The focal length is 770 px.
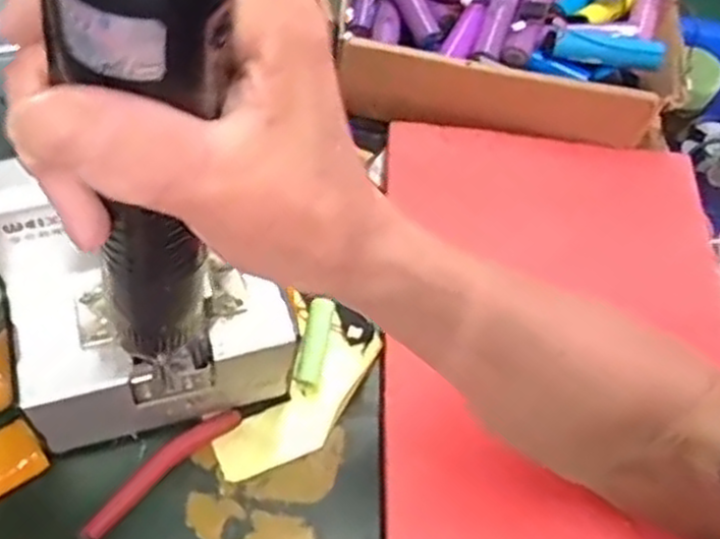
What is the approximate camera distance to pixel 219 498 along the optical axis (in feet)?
1.296

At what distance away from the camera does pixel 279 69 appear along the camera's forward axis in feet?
0.627

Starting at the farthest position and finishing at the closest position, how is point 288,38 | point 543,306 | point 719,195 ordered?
point 719,195 > point 543,306 > point 288,38

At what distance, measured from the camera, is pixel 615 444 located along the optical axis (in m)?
0.345

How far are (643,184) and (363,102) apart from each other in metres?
0.184

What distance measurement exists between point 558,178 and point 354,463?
21.9cm

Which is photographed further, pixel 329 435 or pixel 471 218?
pixel 471 218

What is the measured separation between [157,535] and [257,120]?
266mm

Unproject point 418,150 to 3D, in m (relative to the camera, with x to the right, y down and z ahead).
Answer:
(0.035, -0.076, 0.486)

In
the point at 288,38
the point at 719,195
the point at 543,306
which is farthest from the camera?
the point at 719,195

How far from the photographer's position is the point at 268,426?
0.413m

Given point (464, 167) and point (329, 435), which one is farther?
point (464, 167)

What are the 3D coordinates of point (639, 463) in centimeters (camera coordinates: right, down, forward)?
(11.7, 8.1, 35.1)

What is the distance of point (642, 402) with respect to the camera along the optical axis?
1.105ft

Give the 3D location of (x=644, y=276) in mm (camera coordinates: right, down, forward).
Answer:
(171, 2, 491)

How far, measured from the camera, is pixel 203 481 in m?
0.398

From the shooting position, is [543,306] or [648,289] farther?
[648,289]

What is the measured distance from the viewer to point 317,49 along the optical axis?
0.647ft

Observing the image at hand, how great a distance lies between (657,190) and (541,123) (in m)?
0.082

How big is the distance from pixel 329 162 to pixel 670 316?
339 mm

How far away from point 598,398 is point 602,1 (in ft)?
1.017

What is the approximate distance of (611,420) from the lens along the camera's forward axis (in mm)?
337

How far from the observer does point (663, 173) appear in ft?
1.647
